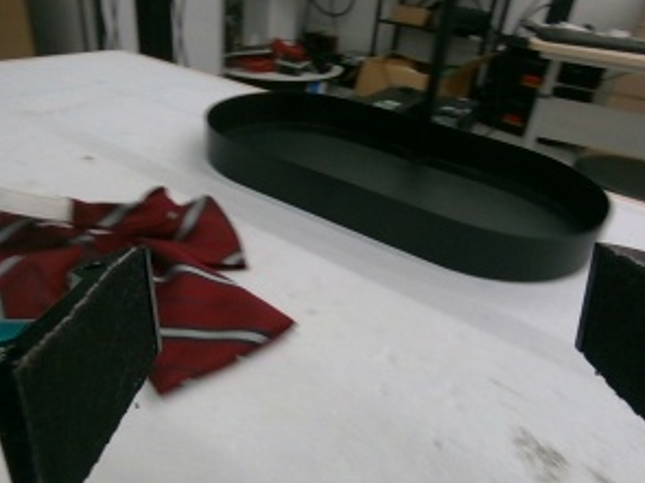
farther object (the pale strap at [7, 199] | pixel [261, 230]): pixel [261, 230]
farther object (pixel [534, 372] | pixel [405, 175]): pixel [405, 175]
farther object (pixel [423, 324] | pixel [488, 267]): pixel [488, 267]
